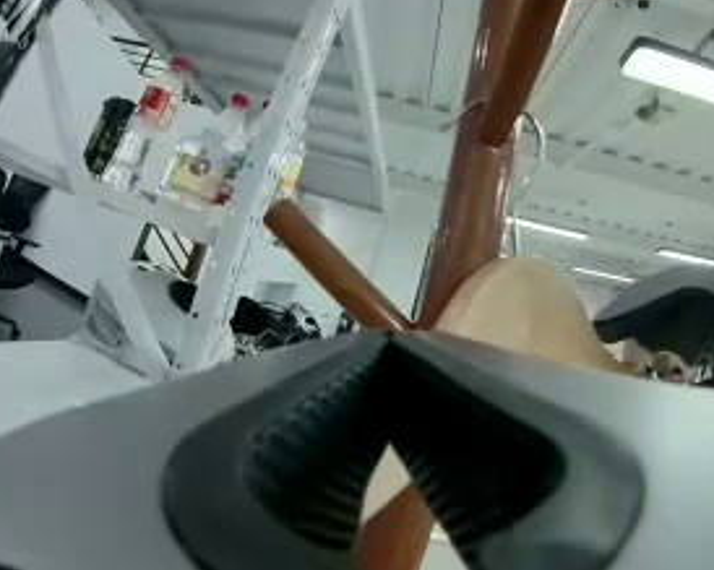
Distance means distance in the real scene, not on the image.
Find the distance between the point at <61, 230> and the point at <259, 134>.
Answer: 4368 mm.
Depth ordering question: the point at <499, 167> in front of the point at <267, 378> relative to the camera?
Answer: No.
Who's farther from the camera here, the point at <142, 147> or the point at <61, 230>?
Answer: The point at <61, 230>.
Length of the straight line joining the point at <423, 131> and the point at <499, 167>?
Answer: 3224 mm.
